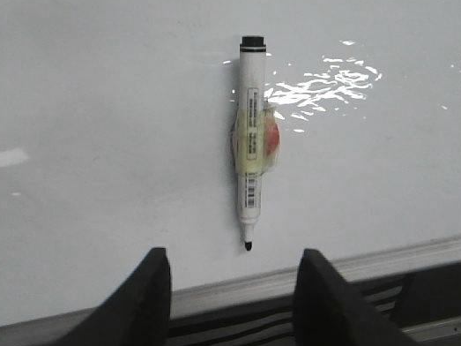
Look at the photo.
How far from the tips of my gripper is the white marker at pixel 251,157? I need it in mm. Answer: About 148 millimetres.
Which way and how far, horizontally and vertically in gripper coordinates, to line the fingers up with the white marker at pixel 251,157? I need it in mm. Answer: Right 13 millimetres and down 21 millimetres.
